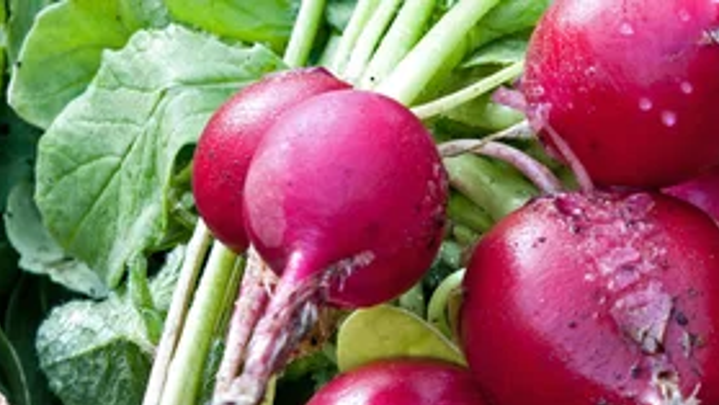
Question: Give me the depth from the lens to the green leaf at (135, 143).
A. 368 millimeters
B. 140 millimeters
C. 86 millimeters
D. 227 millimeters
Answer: A. 368 millimeters

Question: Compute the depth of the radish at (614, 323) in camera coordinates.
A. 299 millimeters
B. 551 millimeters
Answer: A. 299 millimeters

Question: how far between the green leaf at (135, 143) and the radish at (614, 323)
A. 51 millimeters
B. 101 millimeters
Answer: B. 101 millimeters

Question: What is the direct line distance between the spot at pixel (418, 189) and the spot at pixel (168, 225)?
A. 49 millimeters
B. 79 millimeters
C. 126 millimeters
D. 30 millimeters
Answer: B. 79 millimeters

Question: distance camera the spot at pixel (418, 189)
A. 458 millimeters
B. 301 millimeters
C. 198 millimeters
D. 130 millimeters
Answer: B. 301 millimeters

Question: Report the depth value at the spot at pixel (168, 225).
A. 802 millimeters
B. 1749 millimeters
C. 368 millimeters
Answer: C. 368 millimeters

